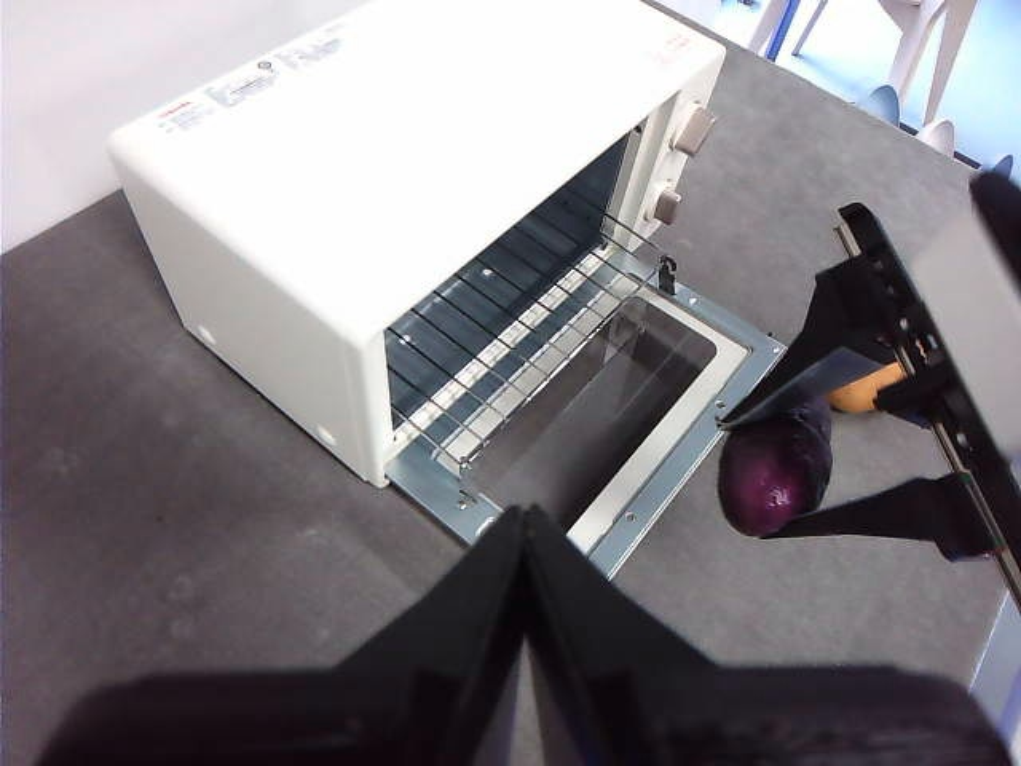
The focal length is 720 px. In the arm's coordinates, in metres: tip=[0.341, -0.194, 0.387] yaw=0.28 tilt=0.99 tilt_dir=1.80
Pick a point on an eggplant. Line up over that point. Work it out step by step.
Eggplant: at (777, 469)
Spot straight below the gripper: below the picture
Error right in the picture ≈ 0.116 m
Error up in the picture ≈ 0.102 m
Picture right, in the arm's axes = (cos(yaw), sin(yaw)) = (cos(0.28), sin(0.28)) = (0.961, 0.276)
Picture up, in the arm's axes = (-sin(yaw), cos(yaw)) = (-0.276, 0.961)
Move = error right × picture right + error up × picture up = 0.116 × (0.961, 0.276) + 0.102 × (-0.276, 0.961) = (0.083, 0.130) m
New position = tip + move = (0.341, -0.194) + (0.083, 0.130) = (0.424, -0.064) m
Length of the move = √(0.083² + 0.130²) = 0.154 m
Lined up before moving (within 0.02 m)? 0.154 ≥ 0.02, so no
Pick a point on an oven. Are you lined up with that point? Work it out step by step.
Oven: at (353, 144)
Spot straight below the gripper: below the picture
Error right in the picture ≈ -0.088 m
Error up in the picture ≈ 0.308 m
Picture right, in the arm's axes = (cos(yaw), sin(yaw)) = (cos(0.28), sin(0.28)) = (0.961, 0.276)
Picture up, in the arm's axes = (-sin(yaw), cos(yaw)) = (-0.276, 0.961)
Move = error right × picture right + error up × picture up = -0.088 × (0.961, 0.276) + 0.308 × (-0.276, 0.961) = (-0.170, 0.272) m
New position = tip + move = (0.341, -0.194) + (-0.170, 0.272) = (0.171, 0.078) m
Length of the move = √((-0.170)² + 0.272²) = 0.321 m
Lined up (within 0.02 m)? 0.321 ≥ 0.02, so no
